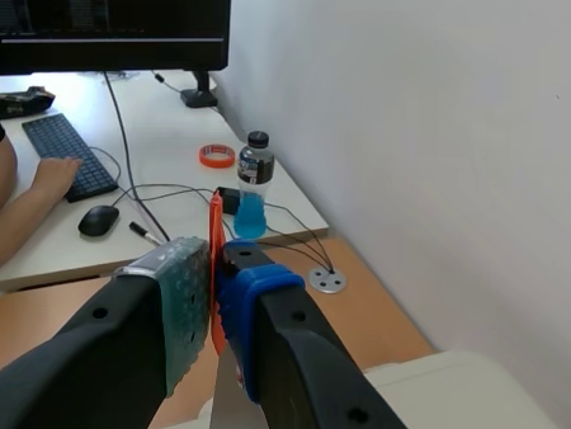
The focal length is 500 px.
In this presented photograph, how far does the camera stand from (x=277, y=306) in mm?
95

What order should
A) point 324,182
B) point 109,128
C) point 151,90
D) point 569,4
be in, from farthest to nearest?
point 151,90
point 109,128
point 324,182
point 569,4

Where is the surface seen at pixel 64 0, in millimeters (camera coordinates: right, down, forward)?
(-506, -489, 1134)

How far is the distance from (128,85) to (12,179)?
2.201ft

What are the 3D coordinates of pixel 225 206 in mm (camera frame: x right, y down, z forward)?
(-132, -17, 1084)

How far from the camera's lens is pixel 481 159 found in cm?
73.0

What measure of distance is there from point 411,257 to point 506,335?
0.224 m

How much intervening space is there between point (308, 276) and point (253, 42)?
741 mm

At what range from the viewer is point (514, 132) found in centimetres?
67.5

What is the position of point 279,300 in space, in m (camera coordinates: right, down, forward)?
(-0.001, 0.017, 0.098)

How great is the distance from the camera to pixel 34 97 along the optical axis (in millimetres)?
1378

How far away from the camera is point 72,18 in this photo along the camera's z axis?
116.0 centimetres

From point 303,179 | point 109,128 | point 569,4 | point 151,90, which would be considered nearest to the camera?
point 569,4

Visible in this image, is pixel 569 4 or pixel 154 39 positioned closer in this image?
pixel 569 4

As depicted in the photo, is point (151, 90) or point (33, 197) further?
point (151, 90)

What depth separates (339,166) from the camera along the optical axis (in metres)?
1.083

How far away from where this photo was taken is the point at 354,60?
0.981 m

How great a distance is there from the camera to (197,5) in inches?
48.65

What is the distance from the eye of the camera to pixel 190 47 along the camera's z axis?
1.289 meters

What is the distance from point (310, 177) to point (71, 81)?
0.911 m

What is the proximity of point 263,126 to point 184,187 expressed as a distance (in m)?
0.360

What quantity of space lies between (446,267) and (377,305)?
0.170 m
